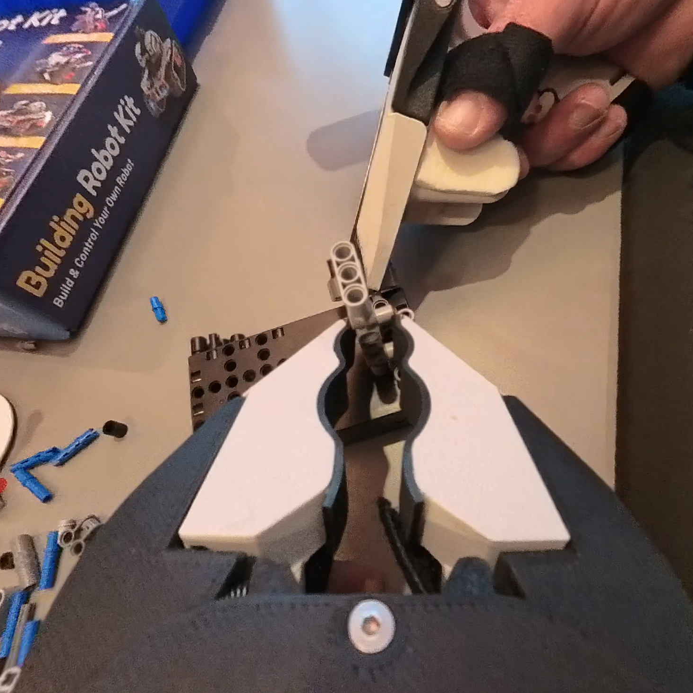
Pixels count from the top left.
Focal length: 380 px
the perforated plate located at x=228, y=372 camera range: 6.7 in
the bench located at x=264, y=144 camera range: 10.7 in
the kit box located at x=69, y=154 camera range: 8.8 in
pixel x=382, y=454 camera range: 6.6 in
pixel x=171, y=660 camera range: 1.8 in
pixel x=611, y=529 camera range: 2.3 in
